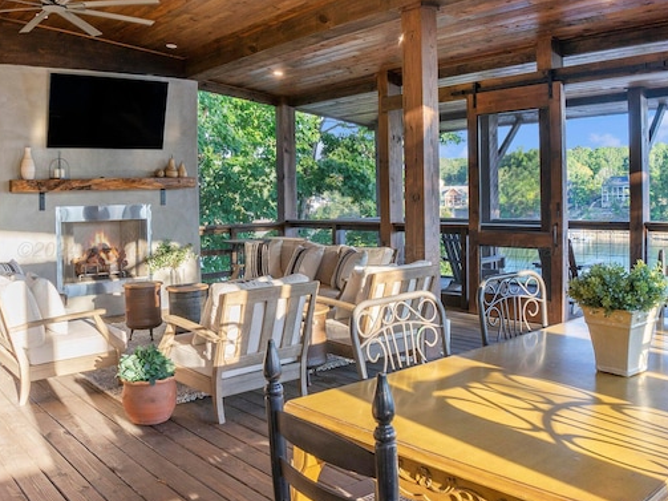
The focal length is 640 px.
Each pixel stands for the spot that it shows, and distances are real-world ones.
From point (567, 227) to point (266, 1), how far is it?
3.74 m

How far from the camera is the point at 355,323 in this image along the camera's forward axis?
2.27 meters

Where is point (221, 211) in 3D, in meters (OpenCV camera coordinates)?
(-2.04, -0.70, 11.75)

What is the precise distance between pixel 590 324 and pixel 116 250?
284 inches

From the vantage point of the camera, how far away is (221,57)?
7832 millimetres

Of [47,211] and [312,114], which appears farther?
[312,114]

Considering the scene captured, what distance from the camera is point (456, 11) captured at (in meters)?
5.61

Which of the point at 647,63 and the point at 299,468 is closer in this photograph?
the point at 299,468

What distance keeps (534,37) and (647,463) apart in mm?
6032

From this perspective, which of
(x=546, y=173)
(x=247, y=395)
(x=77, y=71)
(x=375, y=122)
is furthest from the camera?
(x=375, y=122)

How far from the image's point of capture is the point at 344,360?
5.43 metres

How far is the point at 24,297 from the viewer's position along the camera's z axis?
4371 mm

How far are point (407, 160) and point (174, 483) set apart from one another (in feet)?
10.8

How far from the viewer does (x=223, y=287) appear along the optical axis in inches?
153

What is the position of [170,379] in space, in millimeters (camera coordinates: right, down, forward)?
(-999, 790, 3988)

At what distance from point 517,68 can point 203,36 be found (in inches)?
143

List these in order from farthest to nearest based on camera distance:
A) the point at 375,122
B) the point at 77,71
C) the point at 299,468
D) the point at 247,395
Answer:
1. the point at 375,122
2. the point at 77,71
3. the point at 247,395
4. the point at 299,468

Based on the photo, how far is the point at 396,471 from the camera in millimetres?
1132

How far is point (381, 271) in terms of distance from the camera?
4.23m

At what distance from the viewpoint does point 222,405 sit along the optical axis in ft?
13.4

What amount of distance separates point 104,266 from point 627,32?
6476 mm

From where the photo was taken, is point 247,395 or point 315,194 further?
point 315,194

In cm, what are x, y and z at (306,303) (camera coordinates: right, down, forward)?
(-18, 35, 426)
